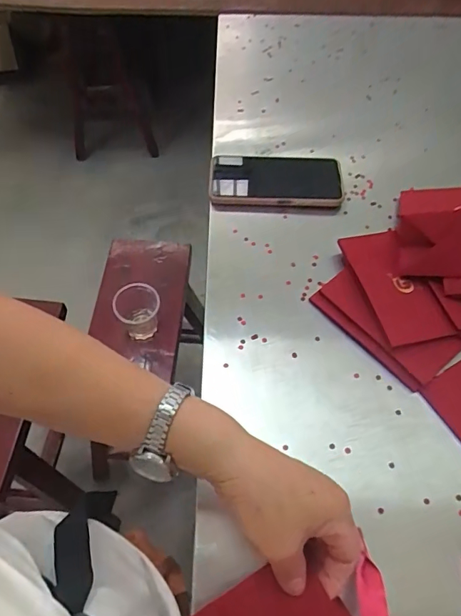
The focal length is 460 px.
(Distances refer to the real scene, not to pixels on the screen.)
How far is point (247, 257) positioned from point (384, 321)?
0.164 meters

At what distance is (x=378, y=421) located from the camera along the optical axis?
428mm

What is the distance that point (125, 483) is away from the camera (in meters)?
1.149

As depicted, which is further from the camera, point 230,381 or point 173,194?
point 173,194

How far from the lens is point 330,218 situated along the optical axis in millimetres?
559

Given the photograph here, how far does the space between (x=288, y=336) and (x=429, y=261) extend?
169mm

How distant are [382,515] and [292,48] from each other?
27.50 inches

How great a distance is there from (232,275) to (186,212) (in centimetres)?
115.1

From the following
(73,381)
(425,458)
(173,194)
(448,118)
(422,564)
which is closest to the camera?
(73,381)

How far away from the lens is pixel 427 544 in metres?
0.374

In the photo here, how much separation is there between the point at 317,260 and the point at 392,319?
10.8 cm

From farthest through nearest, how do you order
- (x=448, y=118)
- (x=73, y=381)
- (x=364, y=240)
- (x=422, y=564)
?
(x=448, y=118) → (x=364, y=240) → (x=422, y=564) → (x=73, y=381)

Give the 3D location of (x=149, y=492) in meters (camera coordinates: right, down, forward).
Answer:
(-0.203, 0.462, 1.144)

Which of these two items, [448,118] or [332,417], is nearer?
[332,417]

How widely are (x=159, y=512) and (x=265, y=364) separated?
832 mm

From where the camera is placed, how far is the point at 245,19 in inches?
30.73

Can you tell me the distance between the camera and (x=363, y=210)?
567mm

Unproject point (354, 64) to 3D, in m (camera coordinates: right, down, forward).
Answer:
(0.192, -0.377, 0.710)

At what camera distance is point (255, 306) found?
0.489 m

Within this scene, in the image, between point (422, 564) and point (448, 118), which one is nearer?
point (422, 564)

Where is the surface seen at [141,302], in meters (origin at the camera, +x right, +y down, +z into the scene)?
(-0.147, -0.009, 0.757)

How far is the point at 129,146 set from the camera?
1.786 metres

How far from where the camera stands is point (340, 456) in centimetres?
41.1
